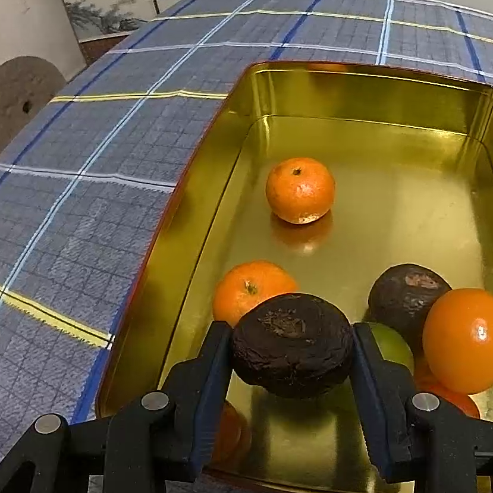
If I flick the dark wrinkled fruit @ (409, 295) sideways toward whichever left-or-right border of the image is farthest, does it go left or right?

left

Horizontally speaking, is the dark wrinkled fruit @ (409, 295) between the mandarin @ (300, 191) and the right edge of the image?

yes

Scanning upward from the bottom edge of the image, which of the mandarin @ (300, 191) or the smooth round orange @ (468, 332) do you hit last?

the mandarin

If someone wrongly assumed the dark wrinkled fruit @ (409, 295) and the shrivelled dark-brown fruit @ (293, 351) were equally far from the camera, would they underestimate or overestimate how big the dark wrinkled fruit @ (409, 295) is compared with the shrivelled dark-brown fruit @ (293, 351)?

underestimate

